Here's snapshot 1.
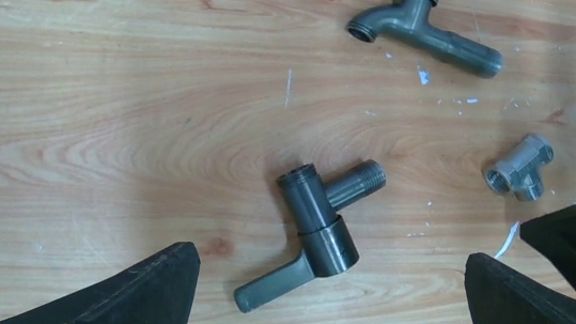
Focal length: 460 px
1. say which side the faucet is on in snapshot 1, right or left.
right
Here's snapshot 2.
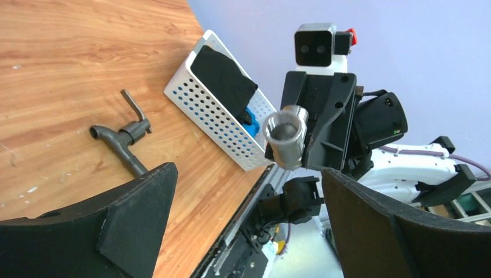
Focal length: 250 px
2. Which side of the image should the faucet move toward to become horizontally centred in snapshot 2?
right
